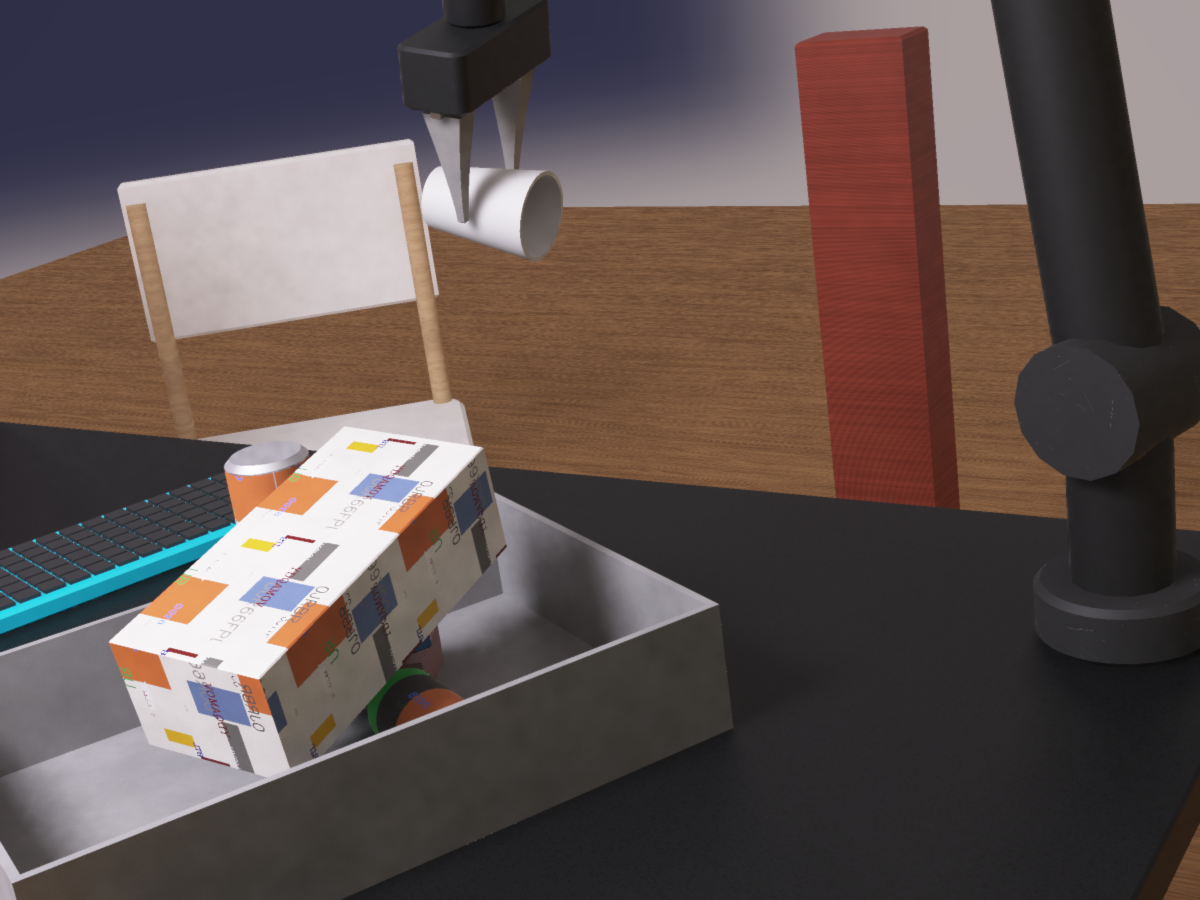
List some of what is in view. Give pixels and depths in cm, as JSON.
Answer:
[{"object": "box", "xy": [311, 601], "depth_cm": 86.9}]

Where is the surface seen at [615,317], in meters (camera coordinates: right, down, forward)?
(0.042, -0.357, 4.710)

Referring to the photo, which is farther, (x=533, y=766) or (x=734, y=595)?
(x=734, y=595)

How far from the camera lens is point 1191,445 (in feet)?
10.822

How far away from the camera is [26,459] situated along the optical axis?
63.28 inches

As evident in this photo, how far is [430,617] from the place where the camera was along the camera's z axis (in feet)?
3.098

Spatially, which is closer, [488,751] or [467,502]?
[488,751]

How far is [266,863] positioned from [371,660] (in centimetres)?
12.2

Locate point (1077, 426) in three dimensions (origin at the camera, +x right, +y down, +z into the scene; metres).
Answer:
(0.256, -0.013, 0.938)

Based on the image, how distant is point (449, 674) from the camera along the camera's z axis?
1.064 metres

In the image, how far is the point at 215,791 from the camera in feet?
3.164

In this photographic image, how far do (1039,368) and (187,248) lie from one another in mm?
1773

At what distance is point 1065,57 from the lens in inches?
35.17

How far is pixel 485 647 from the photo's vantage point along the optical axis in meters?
1.093

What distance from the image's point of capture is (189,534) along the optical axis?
1.314m

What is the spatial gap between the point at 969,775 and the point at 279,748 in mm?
345

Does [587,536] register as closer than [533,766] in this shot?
No

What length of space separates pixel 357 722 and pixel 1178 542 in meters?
0.528
